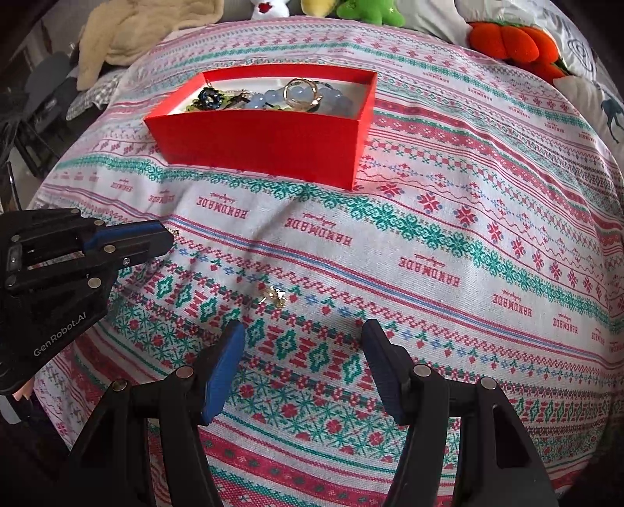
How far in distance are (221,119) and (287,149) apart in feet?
0.169

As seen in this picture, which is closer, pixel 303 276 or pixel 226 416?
pixel 226 416

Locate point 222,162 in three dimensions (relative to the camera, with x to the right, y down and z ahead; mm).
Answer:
(-68, -82, 175)

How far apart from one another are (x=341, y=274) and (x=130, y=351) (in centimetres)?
14.0

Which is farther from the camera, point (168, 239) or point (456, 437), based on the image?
point (168, 239)

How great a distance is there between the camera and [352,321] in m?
0.124

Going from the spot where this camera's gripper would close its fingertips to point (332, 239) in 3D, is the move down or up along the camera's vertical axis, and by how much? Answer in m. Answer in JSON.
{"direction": "up", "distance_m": 0.051}

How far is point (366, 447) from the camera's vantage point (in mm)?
87

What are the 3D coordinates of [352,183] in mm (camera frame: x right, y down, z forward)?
(32, -54, 155)

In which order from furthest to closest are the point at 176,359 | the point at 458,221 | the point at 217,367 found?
the point at 458,221
the point at 176,359
the point at 217,367

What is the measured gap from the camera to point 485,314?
0.116 metres

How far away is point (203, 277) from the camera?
0.141m

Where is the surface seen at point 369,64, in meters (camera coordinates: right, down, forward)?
(0.087, -0.271, 0.236)

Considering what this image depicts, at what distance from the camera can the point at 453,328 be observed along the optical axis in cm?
11.7

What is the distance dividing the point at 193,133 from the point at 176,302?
0.127 meters

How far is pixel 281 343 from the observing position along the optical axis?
11.8 cm

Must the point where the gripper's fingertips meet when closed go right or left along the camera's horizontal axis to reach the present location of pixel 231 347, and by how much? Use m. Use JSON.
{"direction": "left", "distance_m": 0.033}

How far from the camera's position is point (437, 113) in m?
0.187

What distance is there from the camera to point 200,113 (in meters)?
0.132

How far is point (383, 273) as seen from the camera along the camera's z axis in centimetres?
13.2

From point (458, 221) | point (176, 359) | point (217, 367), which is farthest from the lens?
point (458, 221)

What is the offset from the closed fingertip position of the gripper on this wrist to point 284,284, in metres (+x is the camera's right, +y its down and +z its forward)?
(-0.013, -0.025, 0.006)

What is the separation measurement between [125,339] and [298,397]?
0.374 ft

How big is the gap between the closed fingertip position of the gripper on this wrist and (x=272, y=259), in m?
0.046

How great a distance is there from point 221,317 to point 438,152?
212 mm

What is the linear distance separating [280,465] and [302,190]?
16.4 centimetres

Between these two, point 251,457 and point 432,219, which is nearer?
point 251,457
